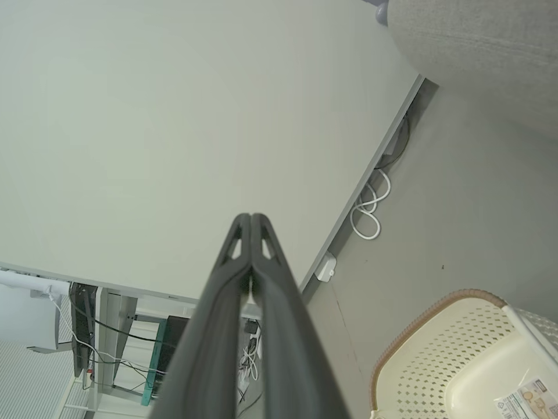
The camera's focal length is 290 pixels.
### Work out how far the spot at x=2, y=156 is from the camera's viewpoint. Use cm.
61.6

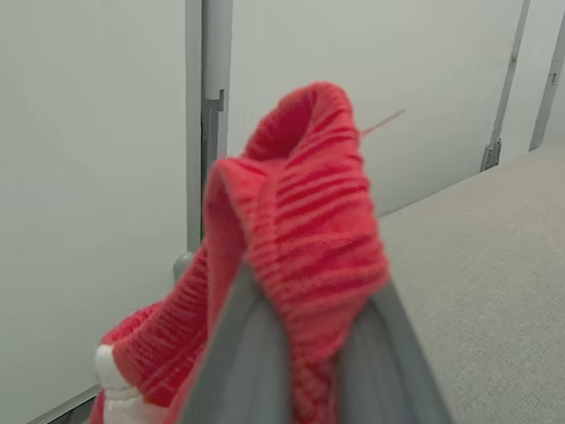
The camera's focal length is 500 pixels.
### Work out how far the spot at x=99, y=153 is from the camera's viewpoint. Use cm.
64.5

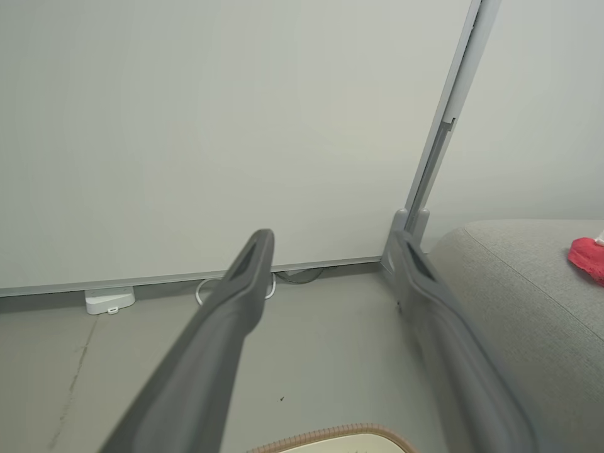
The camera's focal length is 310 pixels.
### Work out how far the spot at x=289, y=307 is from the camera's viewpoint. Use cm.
78.9

